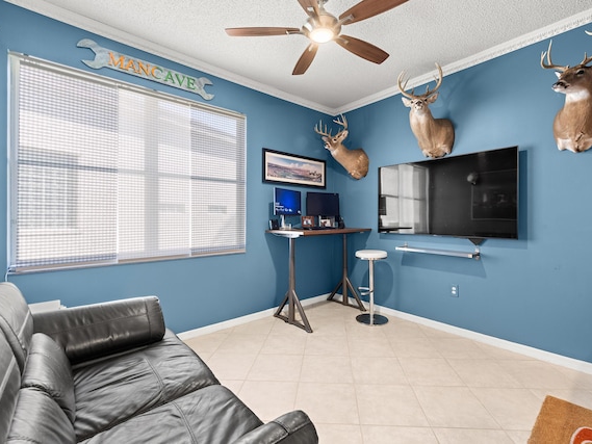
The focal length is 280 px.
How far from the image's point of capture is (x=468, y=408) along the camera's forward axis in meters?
1.84

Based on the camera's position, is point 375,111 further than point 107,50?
Yes

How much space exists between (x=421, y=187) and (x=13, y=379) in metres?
3.42

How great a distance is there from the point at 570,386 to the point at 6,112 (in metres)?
4.60

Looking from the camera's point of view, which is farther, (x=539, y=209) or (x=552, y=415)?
(x=539, y=209)

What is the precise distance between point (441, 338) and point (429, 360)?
559 millimetres

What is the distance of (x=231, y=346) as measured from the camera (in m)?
2.76

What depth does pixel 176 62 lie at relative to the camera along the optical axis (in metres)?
2.89

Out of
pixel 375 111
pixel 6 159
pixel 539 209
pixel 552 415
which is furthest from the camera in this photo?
pixel 375 111

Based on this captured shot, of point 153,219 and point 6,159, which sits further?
point 153,219

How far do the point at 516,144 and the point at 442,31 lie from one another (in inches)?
48.5

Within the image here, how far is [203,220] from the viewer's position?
307 cm

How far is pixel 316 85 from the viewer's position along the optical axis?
3.51 meters

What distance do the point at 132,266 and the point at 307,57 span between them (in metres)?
2.41

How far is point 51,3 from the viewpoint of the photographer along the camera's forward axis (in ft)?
7.28

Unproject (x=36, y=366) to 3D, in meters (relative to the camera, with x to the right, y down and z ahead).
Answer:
(-1.02, 0.57, 1.14)

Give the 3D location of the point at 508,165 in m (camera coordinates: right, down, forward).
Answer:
(1.97, -0.52, 2.58)

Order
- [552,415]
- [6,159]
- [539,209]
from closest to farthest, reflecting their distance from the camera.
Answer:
1. [552,415]
2. [6,159]
3. [539,209]

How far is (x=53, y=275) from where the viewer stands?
2269 millimetres

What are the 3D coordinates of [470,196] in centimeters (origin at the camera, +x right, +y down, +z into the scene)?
(178, -26, 283)

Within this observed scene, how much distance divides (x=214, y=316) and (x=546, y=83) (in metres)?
3.88

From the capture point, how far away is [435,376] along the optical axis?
2.21m

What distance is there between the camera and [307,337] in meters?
2.97
